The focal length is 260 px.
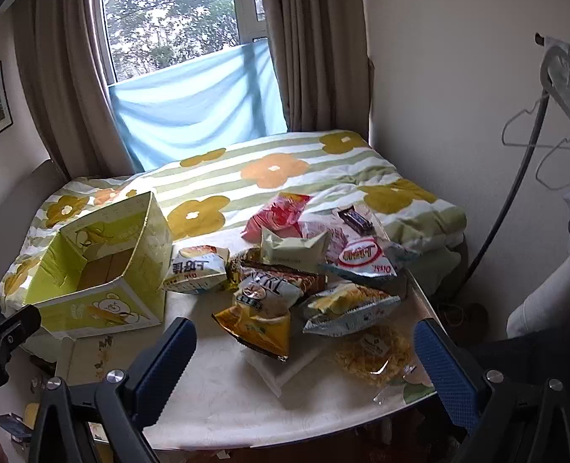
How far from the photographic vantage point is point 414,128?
978 millimetres

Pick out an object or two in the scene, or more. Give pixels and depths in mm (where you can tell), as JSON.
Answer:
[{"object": "window", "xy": [174, 21]}, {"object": "red-and-white bag", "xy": [362, 255], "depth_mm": 328}, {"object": "pink bag", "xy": [278, 213], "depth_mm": 454}, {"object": "yellow chip bag", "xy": [257, 318], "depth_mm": 277}]

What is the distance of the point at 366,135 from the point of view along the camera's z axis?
1.486 metres

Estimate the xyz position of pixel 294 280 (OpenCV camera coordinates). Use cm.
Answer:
(1.2, 6.0, 31.2)

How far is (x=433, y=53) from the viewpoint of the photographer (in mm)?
677

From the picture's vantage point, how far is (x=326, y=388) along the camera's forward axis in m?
0.265

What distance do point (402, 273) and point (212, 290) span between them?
303 mm

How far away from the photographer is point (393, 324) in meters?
0.306

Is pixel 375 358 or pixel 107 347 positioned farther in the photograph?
pixel 107 347

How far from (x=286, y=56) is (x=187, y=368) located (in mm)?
1491

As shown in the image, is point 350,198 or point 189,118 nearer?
point 350,198

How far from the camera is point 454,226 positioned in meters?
0.584

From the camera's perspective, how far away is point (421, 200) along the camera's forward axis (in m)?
0.654

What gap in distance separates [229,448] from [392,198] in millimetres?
715

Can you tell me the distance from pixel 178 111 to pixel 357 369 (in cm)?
161.6

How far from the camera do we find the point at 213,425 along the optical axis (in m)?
0.243

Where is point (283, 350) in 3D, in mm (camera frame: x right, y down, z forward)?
(-3, 134, 267)

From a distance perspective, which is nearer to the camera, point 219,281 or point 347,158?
point 219,281
